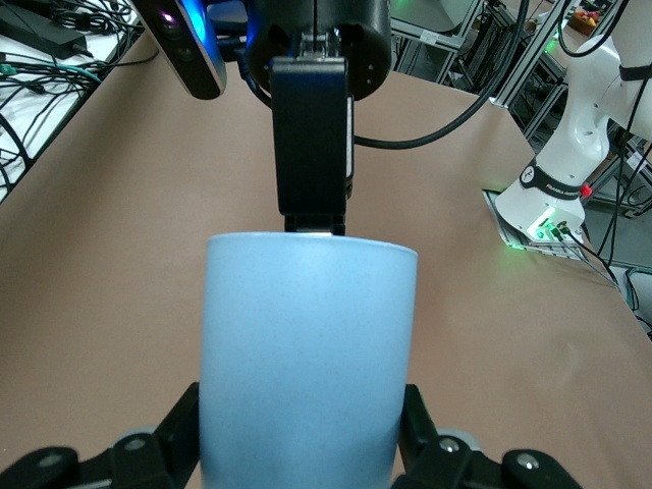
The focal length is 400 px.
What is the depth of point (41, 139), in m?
0.708
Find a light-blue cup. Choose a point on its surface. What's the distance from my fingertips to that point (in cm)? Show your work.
Where the fingertips would meet: at (304, 398), depth ≈ 16.4 cm
Light-blue cup: at (309, 313), depth ≈ 11.2 cm
Forward = object depth − fingertip depth = 11.2 − 16.4 = -5.2 cm
Right of the fingertips ≈ 0.5 cm
Down from the fingertips ≈ -4.4 cm
Straight-line distance = √(forward² + right² + down²) = √((-5.2)² + 0.5² + (-4.4)²) = 6.8 cm
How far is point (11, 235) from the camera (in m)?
0.564
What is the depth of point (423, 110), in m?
1.221
